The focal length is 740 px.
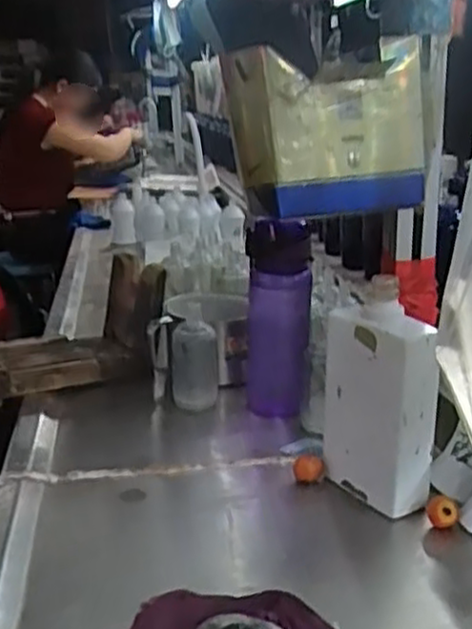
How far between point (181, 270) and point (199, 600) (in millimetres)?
736

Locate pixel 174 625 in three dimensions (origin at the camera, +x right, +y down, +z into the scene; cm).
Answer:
(-4.1, 21.3, 50.5)

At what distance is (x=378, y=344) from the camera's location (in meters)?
0.631

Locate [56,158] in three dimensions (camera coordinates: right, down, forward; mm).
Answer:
(-613, -535, 2641)

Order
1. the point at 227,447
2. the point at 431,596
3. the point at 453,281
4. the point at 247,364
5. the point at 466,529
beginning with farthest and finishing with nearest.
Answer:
the point at 247,364
the point at 227,447
the point at 466,529
the point at 431,596
the point at 453,281

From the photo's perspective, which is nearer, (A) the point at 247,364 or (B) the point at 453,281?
(B) the point at 453,281

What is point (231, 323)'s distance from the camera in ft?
3.018

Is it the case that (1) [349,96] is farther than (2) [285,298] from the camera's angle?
No

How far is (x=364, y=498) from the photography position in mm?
674

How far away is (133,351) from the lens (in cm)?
102.9

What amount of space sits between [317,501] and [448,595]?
0.564 feet

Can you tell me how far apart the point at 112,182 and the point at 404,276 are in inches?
87.05

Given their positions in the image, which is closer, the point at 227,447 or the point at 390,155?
the point at 390,155

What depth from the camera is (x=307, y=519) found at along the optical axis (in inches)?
26.70

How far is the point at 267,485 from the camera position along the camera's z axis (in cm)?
72.5

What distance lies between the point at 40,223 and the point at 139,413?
1.869 m

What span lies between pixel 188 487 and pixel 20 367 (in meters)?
0.317

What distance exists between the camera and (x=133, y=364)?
3.299ft

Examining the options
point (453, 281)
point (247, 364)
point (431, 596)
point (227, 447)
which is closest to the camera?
point (453, 281)

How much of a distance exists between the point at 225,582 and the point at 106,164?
2.268 metres

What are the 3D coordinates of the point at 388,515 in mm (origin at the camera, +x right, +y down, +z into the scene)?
(138, 182, 653)

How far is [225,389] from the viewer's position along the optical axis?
979 millimetres

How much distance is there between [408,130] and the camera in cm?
60.0
